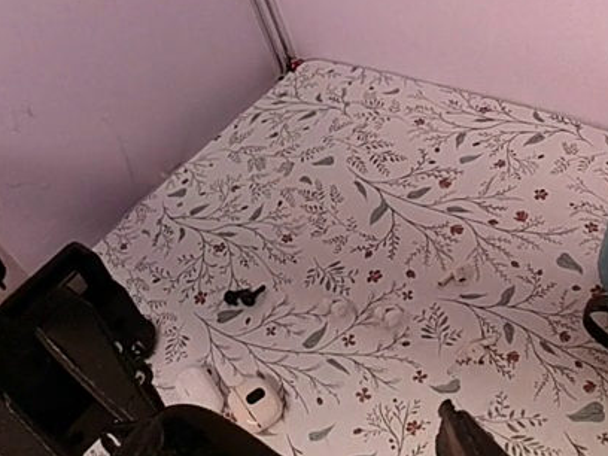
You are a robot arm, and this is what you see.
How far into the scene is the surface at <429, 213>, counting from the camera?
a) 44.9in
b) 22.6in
b
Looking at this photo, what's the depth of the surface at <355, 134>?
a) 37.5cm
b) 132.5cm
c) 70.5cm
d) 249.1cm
c
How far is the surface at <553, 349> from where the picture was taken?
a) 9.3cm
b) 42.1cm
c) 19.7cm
b
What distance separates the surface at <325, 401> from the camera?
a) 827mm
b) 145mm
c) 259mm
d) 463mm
d
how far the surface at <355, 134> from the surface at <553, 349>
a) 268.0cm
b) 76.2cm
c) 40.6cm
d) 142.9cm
c
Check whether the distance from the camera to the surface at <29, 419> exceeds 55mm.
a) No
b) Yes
b
